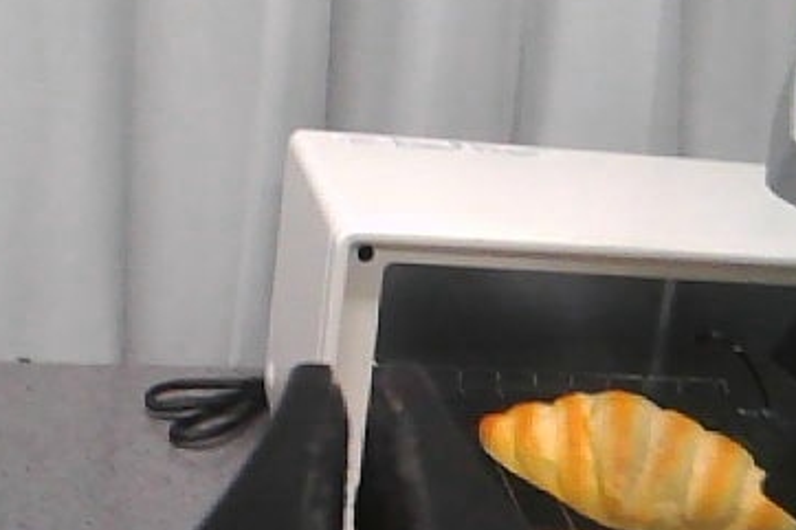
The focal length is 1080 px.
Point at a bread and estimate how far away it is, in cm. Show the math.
Pixel: (636, 465)
Edges: (617, 528), (668, 411)
Apparent size = sqrt((668 - 617)^2 + (528 - 411)^2) = 128 px
Physical size: about 6.0 cm
Depth = focal length * physical size / apparent size = 1080 * 6.0 / 128 = 50.6 cm
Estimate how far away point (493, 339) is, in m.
0.663
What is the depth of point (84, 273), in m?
0.774
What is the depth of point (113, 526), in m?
0.600
